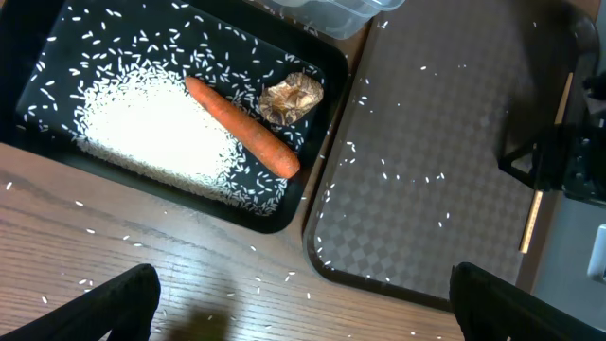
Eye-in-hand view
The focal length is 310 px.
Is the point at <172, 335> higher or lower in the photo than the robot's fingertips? Lower
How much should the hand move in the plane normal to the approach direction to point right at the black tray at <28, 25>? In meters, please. left: 0.231, up: 0.070
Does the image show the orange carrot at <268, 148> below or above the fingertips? Above
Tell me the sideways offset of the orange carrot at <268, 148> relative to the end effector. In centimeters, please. left: 3.4
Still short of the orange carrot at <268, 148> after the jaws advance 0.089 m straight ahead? Yes
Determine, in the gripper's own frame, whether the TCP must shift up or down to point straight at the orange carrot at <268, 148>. down
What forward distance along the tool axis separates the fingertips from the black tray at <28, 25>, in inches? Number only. 8.3
